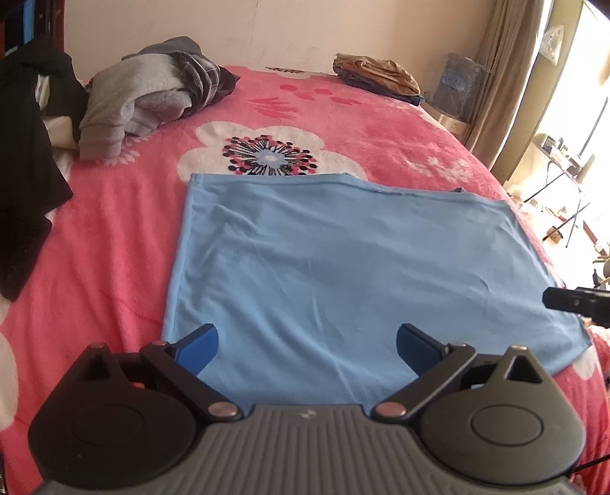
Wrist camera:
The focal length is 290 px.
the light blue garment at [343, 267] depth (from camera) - 0.252 meters
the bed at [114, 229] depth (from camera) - 0.227 meters
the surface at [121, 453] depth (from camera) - 0.039 meters
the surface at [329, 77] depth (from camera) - 0.747 meters
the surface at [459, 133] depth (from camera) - 1.447 meters
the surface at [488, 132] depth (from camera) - 1.315 meters
